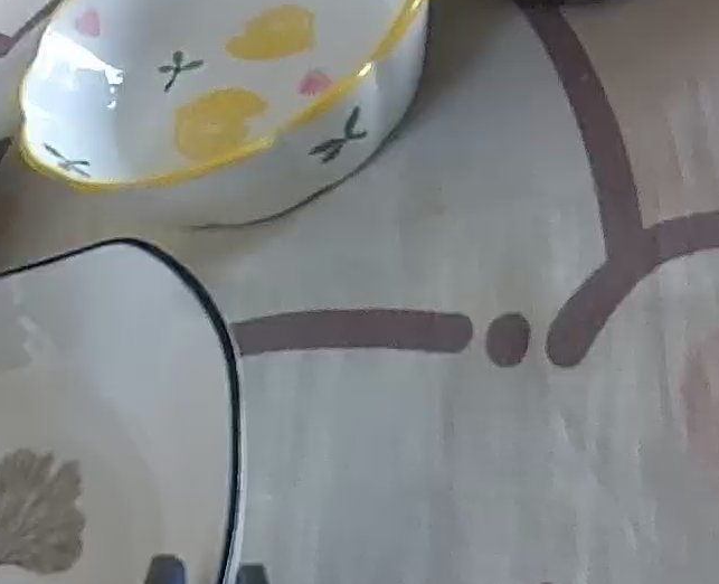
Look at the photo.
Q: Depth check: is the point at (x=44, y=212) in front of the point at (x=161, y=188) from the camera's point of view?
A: Nope.
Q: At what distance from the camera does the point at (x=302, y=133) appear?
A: Depth: 9 in.
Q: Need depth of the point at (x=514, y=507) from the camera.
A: It's about 8 in away.
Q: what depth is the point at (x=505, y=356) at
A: That's 8 in.
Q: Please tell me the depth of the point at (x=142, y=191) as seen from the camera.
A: Roughly 9 in from the viewpoint.
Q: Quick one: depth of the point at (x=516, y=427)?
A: About 8 in.
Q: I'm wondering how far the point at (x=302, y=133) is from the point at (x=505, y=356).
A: It comes to 3 in.
